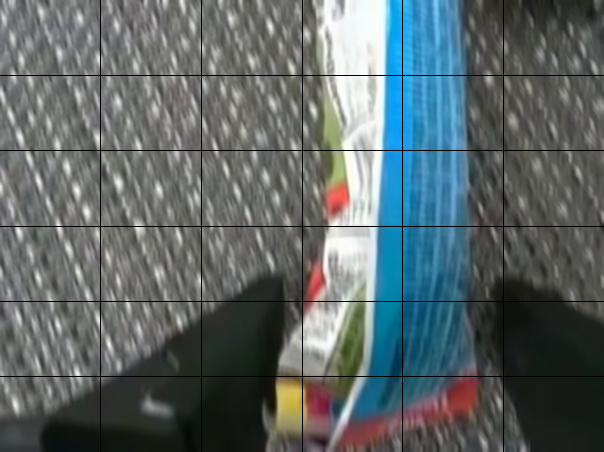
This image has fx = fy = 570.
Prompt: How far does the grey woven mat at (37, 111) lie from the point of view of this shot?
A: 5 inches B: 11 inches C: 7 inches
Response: A

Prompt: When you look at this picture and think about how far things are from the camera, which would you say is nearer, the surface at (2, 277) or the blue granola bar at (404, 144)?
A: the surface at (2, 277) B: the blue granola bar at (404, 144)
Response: B

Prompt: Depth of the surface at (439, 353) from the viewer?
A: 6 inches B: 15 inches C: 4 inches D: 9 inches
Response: C

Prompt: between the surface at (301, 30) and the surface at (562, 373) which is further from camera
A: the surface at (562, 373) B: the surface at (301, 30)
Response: B

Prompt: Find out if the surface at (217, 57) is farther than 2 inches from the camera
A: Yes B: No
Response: A

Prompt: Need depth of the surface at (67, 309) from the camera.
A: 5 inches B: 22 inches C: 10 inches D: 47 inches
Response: A

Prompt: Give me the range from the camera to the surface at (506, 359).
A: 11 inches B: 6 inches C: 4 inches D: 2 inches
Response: C

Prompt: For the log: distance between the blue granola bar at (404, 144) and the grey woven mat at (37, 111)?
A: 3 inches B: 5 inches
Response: A

